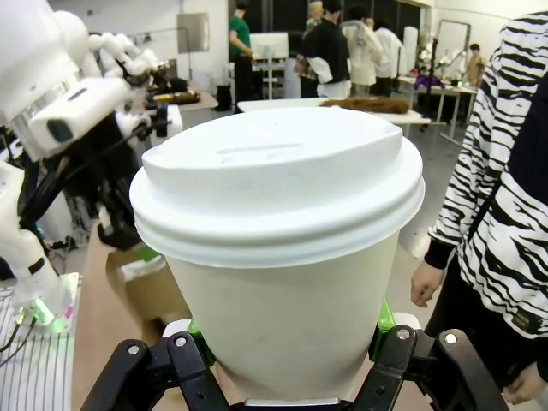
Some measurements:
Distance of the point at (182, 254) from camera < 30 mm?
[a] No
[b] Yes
a
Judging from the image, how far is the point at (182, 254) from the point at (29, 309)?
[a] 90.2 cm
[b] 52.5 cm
a
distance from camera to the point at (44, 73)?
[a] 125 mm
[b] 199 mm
b
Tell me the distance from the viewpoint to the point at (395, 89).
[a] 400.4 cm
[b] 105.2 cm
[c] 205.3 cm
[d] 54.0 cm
a
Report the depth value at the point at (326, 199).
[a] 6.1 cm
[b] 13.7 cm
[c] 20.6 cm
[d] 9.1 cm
a
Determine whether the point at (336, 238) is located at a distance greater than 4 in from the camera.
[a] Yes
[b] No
b
